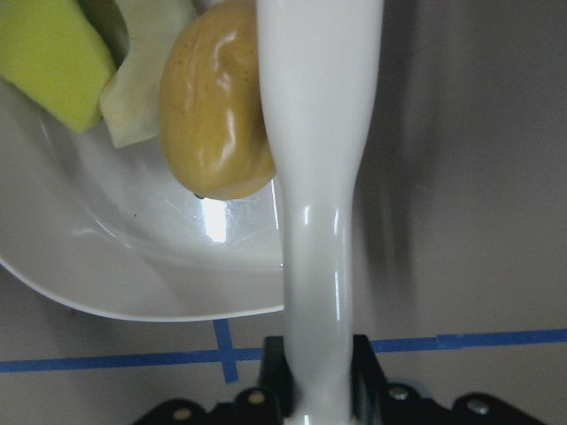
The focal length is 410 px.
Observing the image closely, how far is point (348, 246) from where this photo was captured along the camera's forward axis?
13.7 cm

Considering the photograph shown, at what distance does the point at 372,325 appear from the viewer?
0.256 meters

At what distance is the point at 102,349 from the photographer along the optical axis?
0.280 meters

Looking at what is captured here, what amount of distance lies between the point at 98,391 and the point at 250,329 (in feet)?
0.417

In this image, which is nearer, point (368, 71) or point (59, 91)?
point (368, 71)

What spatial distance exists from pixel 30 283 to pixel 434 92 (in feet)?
0.690

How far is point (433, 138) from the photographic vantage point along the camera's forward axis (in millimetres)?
215

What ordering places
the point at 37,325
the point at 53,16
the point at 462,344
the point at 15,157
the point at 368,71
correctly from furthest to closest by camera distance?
1. the point at 37,325
2. the point at 462,344
3. the point at 15,157
4. the point at 53,16
5. the point at 368,71

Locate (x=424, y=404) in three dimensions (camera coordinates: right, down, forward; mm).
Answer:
(36, 52, 110)

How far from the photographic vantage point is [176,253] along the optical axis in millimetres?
238

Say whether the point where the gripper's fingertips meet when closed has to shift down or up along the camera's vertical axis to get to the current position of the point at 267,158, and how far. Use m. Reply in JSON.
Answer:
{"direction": "up", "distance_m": 0.081}

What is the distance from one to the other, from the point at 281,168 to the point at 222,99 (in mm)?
37

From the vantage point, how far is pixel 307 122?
12.7cm

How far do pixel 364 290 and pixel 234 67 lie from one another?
0.157 metres

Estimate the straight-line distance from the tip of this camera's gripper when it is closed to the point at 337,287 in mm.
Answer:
43

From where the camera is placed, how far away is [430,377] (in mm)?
265

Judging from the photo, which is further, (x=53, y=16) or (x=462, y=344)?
(x=462, y=344)

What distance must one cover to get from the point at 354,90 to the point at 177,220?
0.144 metres

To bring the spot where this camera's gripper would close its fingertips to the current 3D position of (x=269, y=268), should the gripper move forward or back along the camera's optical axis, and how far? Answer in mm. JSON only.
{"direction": "forward", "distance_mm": 75}

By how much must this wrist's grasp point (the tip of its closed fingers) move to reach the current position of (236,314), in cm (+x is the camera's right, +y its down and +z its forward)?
(-3.7, -0.6, 5.0)

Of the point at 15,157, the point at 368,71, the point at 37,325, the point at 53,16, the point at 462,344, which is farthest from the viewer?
the point at 37,325

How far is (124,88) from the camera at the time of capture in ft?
0.593

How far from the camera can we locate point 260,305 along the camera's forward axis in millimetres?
209

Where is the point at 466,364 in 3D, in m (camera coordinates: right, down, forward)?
(0.113, 0.098, 0.259)

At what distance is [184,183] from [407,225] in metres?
0.129

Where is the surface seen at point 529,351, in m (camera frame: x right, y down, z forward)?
(0.149, 0.088, 0.252)

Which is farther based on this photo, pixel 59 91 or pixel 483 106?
pixel 483 106
